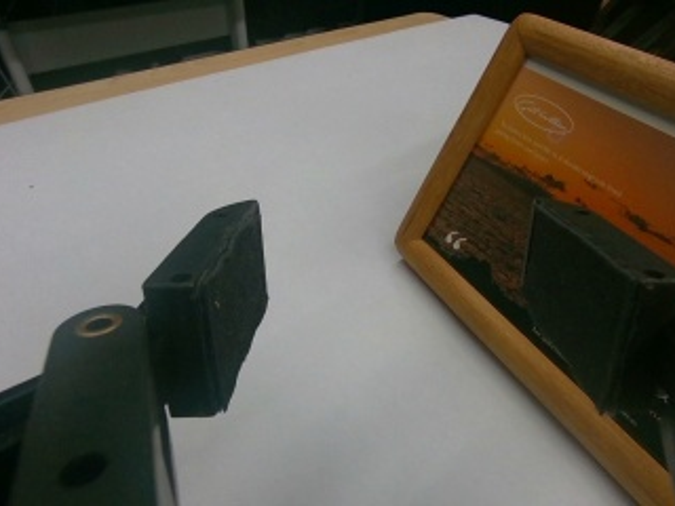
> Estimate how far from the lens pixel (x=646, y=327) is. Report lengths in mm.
71 mm.
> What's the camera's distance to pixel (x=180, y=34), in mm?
Somewhere near 1646 mm.
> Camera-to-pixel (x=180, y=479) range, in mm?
About 156 mm.
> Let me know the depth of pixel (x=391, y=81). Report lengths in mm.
The camera is 434 mm from pixel (x=391, y=81).
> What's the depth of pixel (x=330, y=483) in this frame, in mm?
I'd say 156 mm.
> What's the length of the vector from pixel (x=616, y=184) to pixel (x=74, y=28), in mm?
That's roughly 1703 mm.
